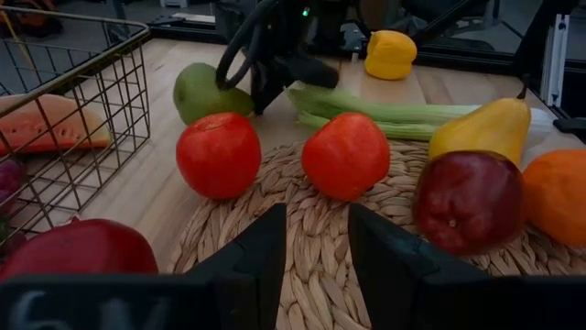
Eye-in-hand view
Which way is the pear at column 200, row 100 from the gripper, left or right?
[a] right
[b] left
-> [b]
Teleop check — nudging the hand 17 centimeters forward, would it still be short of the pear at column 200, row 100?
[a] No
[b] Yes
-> [b]
